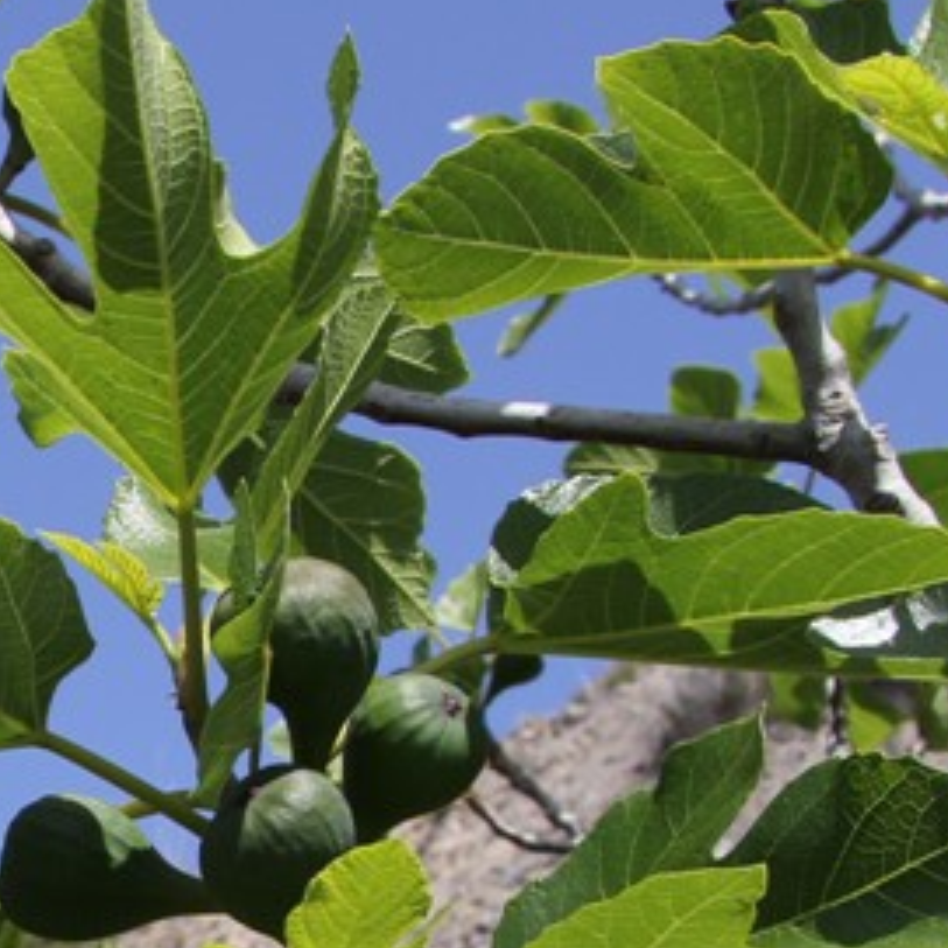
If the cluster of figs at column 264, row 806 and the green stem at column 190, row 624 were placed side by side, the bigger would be the cluster of figs.
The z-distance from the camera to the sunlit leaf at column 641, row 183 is 37 in.
